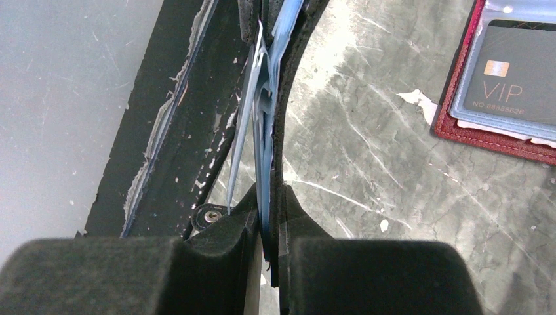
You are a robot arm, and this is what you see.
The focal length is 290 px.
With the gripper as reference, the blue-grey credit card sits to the right.
